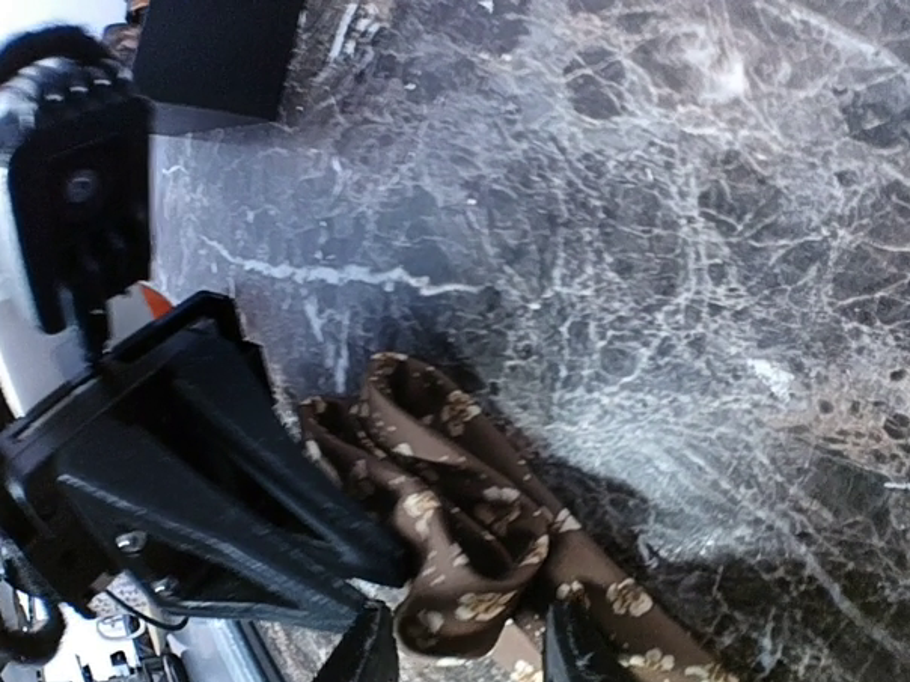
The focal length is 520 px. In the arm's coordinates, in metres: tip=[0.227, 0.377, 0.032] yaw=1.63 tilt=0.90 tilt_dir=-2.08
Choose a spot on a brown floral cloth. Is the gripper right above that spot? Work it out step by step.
Brown floral cloth: pixel (416, 450)
Where the gripper would land: (469, 624)
Error right in the picture: about -0.023 m
Error up in the picture: about 0.032 m
Picture right, in the arm's axes = (cos(yaw), sin(yaw)) = (cos(1.63), sin(1.63)) = (-0.059, 0.998)
Picture up, in the arm's axes = (-sin(yaw), cos(yaw)) = (-0.998, -0.059)
Move = error right * picture right + error up * picture up = -0.023 * (-0.059, 0.998) + 0.032 * (-0.998, -0.059) = (-0.031, -0.025) m
New position = tip + move = (0.227, 0.377) + (-0.031, -0.025) = (0.196, 0.352) m
Distance to move = sqrt((-0.031)^2 + (-0.025)^2) = 0.040 m
Lined up (within 0.02 m)? 0.040 >= 0.02, so no
